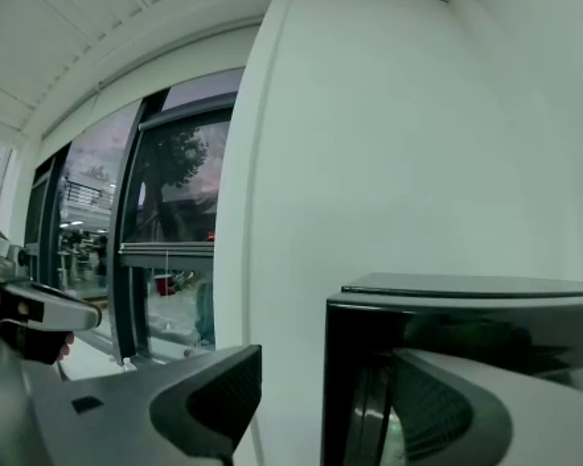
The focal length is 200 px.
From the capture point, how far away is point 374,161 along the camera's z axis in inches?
20.22

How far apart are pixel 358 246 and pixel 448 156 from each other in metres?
0.388

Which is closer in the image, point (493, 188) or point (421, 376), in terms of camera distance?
point (421, 376)

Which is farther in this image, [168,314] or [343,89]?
[168,314]

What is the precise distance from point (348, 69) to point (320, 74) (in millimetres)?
100

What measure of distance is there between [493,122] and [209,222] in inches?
47.98

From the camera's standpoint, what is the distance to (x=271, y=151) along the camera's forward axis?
0.600 m

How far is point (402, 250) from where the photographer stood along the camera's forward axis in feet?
1.506

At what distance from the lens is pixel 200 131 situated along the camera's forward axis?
3.418 ft

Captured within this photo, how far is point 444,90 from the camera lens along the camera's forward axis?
1.609ft

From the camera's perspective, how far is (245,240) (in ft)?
1.859

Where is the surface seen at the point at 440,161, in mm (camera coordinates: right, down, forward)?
(418, -218, 465)

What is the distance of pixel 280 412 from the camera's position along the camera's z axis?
1.551ft

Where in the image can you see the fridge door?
(348, 421)

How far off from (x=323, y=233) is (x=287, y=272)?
0.467 feet

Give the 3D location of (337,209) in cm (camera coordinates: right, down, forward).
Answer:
(12.1, -6.5, 51.9)

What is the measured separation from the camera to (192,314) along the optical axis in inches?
35.99

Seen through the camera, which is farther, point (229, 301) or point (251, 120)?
point (251, 120)
